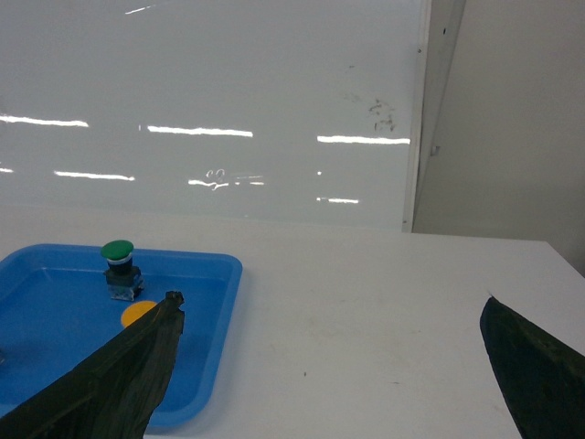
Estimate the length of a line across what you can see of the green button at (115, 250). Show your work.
Real span: about 3.7 cm
Opposite edges: (101, 250), (132, 250)
Span in the image = 132 - 101 = 31 px
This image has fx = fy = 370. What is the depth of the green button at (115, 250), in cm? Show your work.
Distance from the camera = focal length * real span / span in the image = 370 * 3.7 / 31 = 44.2 cm
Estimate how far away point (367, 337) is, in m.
0.456
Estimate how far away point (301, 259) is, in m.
0.585
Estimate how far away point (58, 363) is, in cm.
39.1
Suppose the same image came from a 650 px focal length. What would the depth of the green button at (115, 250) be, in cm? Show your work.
Distance from the camera = focal length * real span / span in the image = 650 * 3.7 / 31 = 77.6 cm
